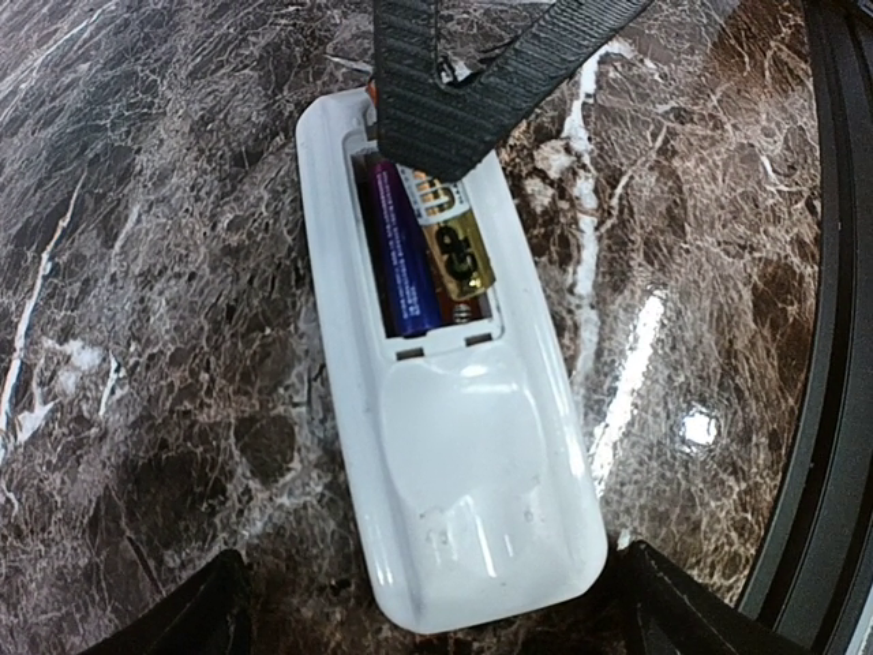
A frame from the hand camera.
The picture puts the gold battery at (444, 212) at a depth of 8.5 centimetres.
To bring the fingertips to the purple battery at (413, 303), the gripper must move 0.5 centimetres to the left, 5.4 centimetres up and 2.5 centimetres forward.
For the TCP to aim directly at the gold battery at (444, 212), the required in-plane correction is 0.1 centimetres to the right and 7.2 centimetres up.
